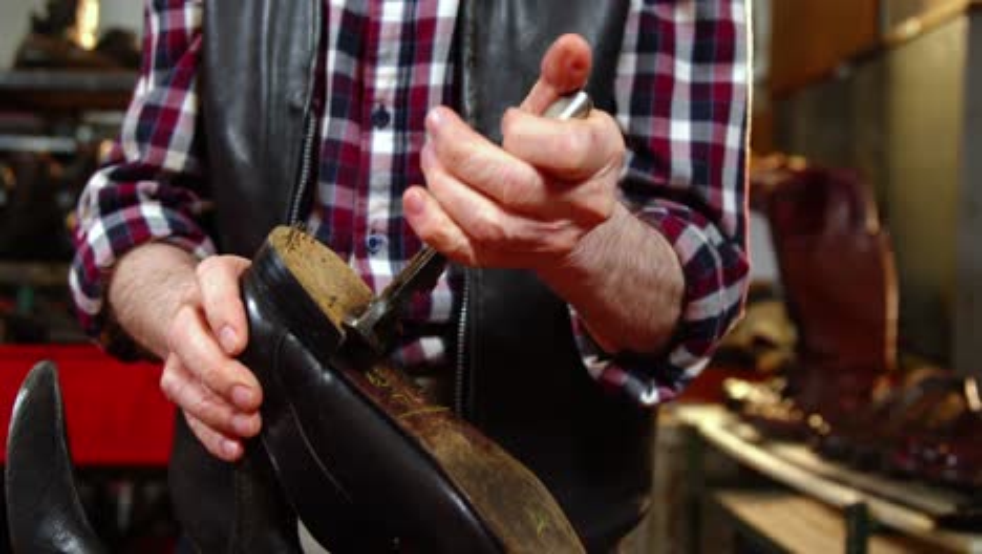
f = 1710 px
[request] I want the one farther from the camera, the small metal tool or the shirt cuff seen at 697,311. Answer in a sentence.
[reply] For the small metal tool versus the shirt cuff seen at 697,311, the deeper object is the shirt cuff.
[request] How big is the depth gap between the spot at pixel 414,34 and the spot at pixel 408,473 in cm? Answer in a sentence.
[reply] The front-to-back separation from the spot at pixel 408,473 back to the spot at pixel 414,34 is 27.6 centimetres.
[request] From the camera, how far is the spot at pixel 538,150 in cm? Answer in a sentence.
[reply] In this image, the depth of the spot at pixel 538,150 is roughly 85.2 centimetres.
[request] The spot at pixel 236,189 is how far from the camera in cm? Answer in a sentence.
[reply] The spot at pixel 236,189 has a depth from the camera of 123.1 centimetres.
